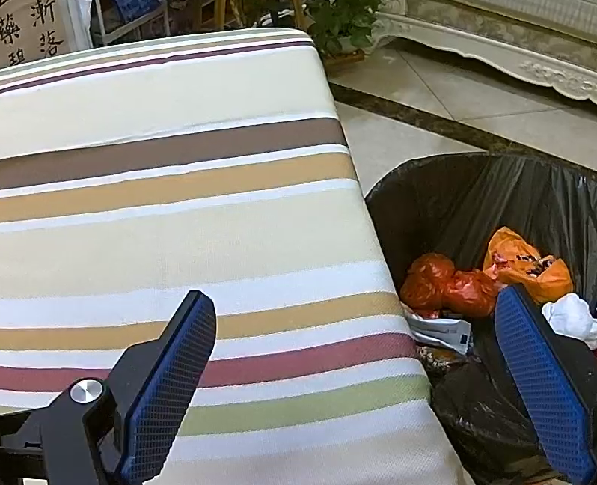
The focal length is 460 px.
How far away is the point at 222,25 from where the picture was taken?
1.185 m

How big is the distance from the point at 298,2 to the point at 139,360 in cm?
136.1

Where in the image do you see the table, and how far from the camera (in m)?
[50,216], 0.242 m

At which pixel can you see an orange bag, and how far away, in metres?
[525,265], 0.342 metres

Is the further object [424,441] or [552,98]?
[552,98]

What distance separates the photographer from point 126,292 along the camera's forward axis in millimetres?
205

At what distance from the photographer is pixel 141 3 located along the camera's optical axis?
1.310 metres

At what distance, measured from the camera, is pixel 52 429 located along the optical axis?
68 mm

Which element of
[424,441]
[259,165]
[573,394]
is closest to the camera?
[573,394]

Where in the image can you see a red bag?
(443,284)

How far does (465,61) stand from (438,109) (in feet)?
1.303

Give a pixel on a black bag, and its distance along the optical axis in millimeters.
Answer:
[536, 186], 365 millimeters

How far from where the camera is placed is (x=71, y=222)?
0.780ft

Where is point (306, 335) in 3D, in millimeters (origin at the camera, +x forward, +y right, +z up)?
(186, 3, -38)

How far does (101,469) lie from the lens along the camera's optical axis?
0.207 ft

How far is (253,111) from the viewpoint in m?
0.301

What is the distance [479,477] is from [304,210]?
7.65 inches

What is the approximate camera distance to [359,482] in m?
0.144

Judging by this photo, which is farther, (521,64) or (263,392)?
(521,64)

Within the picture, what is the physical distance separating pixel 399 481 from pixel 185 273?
0.130 meters

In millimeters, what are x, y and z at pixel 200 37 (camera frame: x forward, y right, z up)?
(397, -97, 190)
